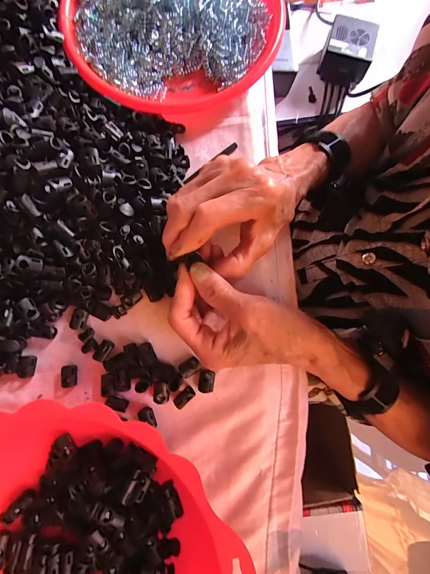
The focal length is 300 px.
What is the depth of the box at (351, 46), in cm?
47.9
